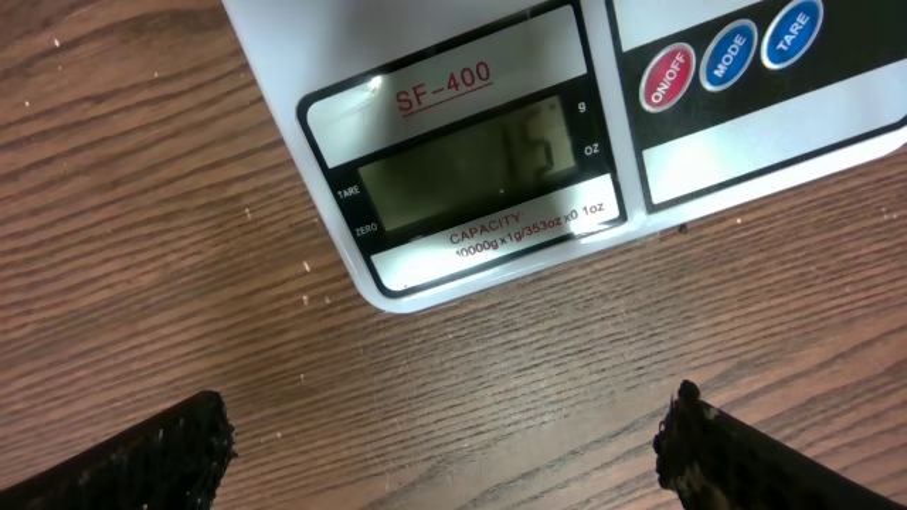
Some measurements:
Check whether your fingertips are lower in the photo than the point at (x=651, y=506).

no

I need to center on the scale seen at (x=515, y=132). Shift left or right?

right

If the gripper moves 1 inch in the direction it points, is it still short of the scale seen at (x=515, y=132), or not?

yes

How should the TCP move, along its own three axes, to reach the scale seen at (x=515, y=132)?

right: 1.5 cm, then up: 5.0 cm, then forward: 4.1 cm

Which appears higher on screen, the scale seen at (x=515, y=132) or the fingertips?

the scale seen at (x=515, y=132)

